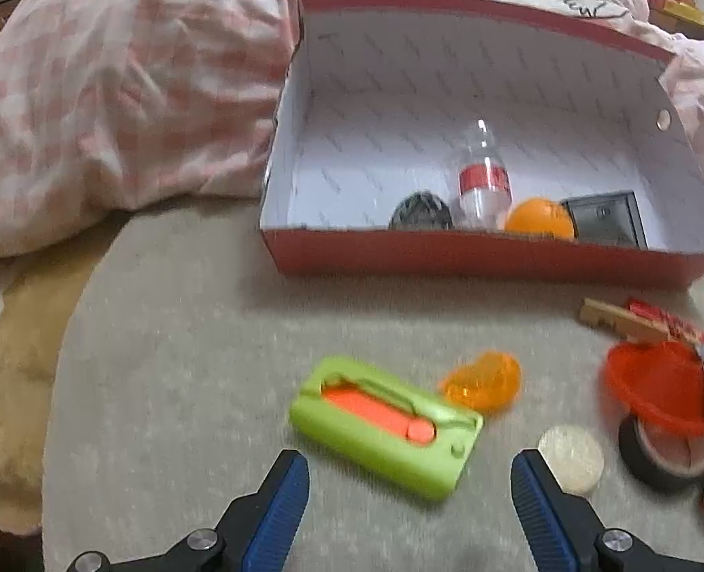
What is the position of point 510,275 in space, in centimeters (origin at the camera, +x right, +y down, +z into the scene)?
(8.8, -0.7, 22.1)

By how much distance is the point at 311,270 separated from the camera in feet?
0.746

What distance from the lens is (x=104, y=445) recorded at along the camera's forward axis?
0.161 m

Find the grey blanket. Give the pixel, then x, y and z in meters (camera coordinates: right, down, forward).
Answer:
(182, 369), at (-0.084, 0.038, 0.190)

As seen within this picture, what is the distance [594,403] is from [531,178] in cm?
16.1

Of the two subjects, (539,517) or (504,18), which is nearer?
(539,517)

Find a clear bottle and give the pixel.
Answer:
(483, 182)

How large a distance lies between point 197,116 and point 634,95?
0.338 m

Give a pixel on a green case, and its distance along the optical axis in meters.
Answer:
(386, 430), 0.148 meters

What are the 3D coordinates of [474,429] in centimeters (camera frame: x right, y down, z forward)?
(4.6, 5.4, 14.5)

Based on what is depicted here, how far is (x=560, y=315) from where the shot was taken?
20.6 cm

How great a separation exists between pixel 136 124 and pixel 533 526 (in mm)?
322

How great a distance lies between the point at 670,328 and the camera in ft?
0.605

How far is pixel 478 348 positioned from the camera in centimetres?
19.2

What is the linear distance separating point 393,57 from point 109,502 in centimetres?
31.7

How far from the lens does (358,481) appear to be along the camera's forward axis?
0.148 m

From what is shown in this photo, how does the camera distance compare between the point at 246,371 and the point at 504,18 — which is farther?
the point at 504,18

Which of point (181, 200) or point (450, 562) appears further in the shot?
point (181, 200)

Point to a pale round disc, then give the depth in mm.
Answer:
(571,459), 136 mm

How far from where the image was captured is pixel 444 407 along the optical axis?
15.2 centimetres

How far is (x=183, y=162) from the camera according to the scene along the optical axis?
28.6cm
